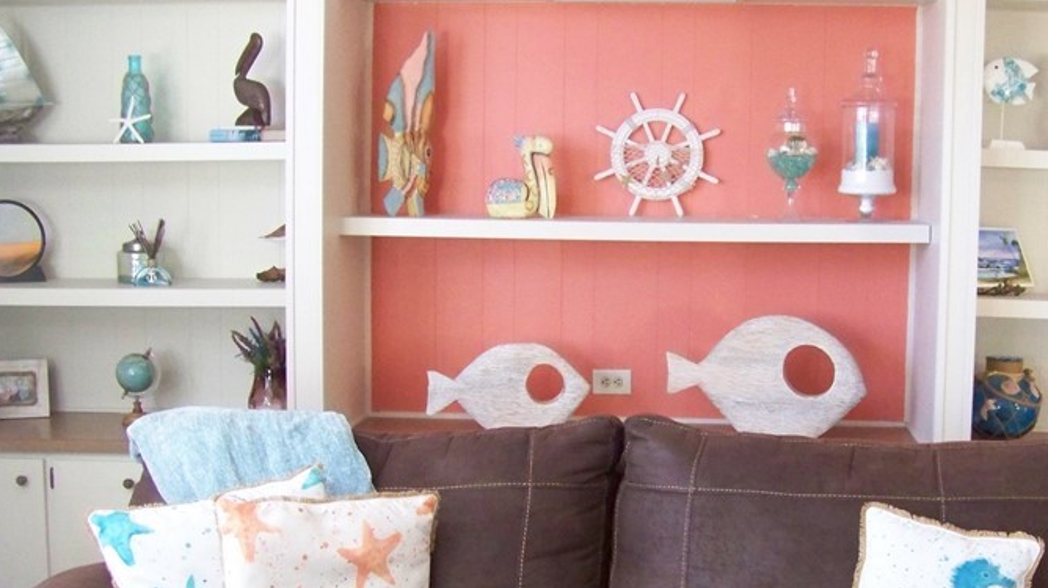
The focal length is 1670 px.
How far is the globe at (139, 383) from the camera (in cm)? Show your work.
Edge pixels: (132, 352), (142, 415)
Real size ≈ 18.8 cm
Size in the image = √((142 - 132)² + (415 - 352)²) = 64 px
Depth = focal length · real size / size in the image = 1670 · 18.8 / 64 = 490.6 cm
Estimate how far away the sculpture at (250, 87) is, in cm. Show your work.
Edge pixels: (253, 32), (258, 130)
Real size ≈ 27.5 cm
Size in the image = √((258 - 253)² + (130 - 32)²) = 98 px
Depth = focal length · real size / size in the image = 1670 · 27.5 / 98 = 468.6 cm
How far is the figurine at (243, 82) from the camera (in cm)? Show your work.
Edge pixels: (252, 32), (257, 130)
Real size ≈ 27.2 cm
Size in the image = √((257 - 252)² + (130 - 32)²) = 98 px
Depth = focal length · real size / size in the image = 1670 · 27.2 / 98 = 463.5 cm
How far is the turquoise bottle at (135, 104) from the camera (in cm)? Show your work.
Edge pixels: (140, 55), (133, 143)
Real size ≈ 25.1 cm
Size in the image = √((140 - 133)² + (143 - 55)²) = 88 px
Depth = focal length · real size / size in the image = 1670 · 25.1 / 88 = 476.3 cm
